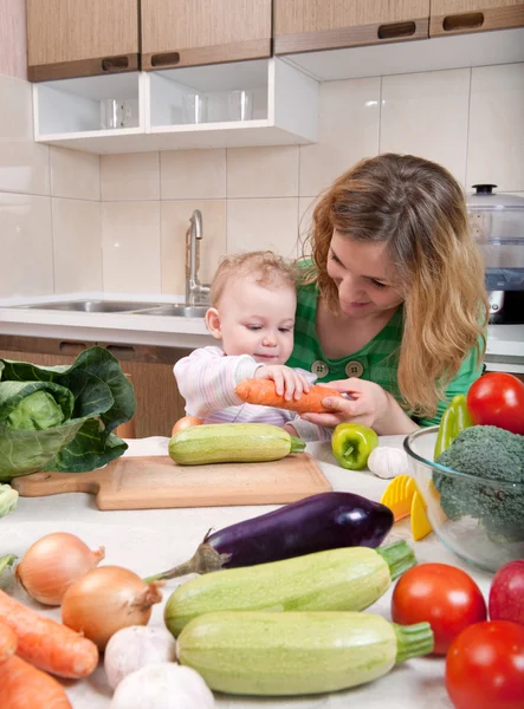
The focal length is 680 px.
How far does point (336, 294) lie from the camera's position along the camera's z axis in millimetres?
1512

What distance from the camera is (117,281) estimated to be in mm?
3172

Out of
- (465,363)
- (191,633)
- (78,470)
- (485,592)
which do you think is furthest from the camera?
(465,363)

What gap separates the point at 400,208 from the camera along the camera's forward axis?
1228 millimetres

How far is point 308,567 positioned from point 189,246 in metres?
2.38

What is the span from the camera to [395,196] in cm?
124

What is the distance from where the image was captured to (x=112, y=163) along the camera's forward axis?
3104mm

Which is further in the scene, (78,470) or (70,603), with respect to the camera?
(78,470)

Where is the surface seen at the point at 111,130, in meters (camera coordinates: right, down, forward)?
(-0.58, -0.87, 2.64)

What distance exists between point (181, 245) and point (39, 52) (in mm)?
927

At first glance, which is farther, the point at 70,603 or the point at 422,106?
the point at 422,106

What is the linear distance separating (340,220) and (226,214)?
167cm

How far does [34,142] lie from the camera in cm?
279

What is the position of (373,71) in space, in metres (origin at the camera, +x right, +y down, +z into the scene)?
(0.41, -1.04, 2.51)

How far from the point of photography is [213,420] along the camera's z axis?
4.52 ft

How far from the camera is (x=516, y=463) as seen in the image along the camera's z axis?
2.11 ft

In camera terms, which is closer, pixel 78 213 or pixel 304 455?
pixel 304 455

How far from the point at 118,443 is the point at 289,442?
257mm

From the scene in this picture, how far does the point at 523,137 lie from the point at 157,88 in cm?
133

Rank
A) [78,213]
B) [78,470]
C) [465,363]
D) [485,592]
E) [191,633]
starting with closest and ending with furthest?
[191,633]
[485,592]
[78,470]
[465,363]
[78,213]

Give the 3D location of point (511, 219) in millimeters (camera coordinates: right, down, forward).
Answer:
(858, -465, 2348)

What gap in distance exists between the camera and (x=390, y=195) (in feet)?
4.07

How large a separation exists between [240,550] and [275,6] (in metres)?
2.13
